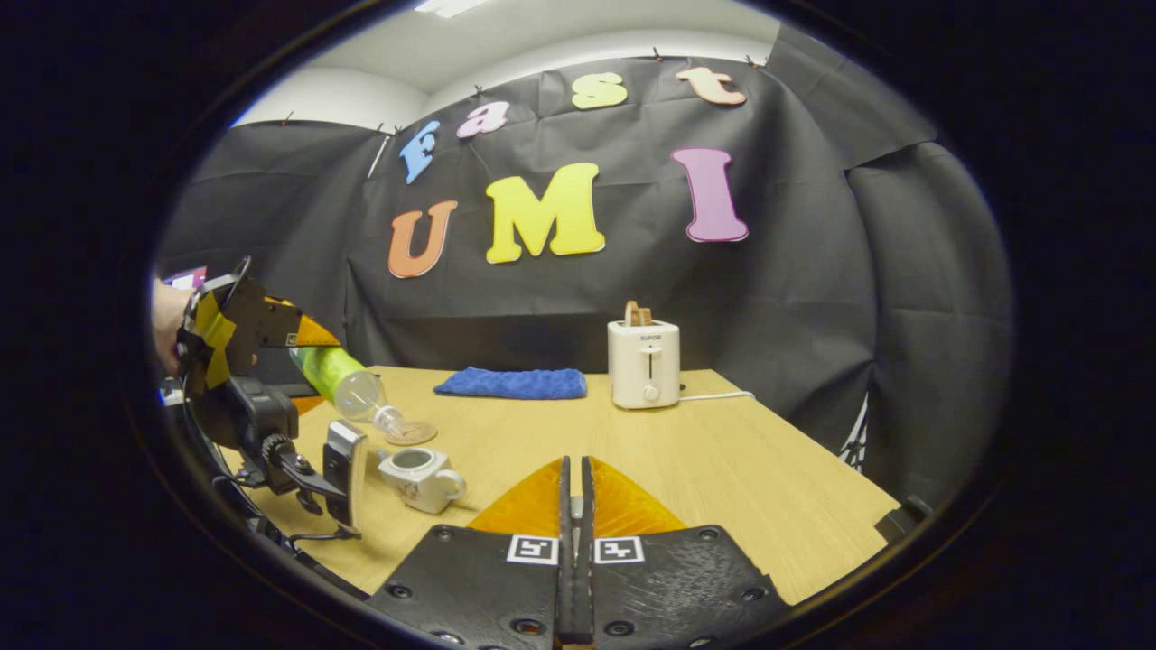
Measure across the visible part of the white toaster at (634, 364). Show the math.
Real size ≈ 13.0 cm
Edges: (608, 365), (679, 364)
Apparent size = √((679 − 608)² + (365 − 364)²) = 71 px
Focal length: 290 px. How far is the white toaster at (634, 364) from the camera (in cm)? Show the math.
Distance = focal length × real size / apparent size = 290 × 13.0 / 71 = 53.1 cm
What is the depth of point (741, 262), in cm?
60.8
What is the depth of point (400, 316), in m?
0.88
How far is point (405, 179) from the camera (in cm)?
89.8
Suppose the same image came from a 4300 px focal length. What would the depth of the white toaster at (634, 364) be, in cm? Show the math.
Distance = focal length × real size / apparent size = 4300 × 13.0 / 71 = 787.3 cm
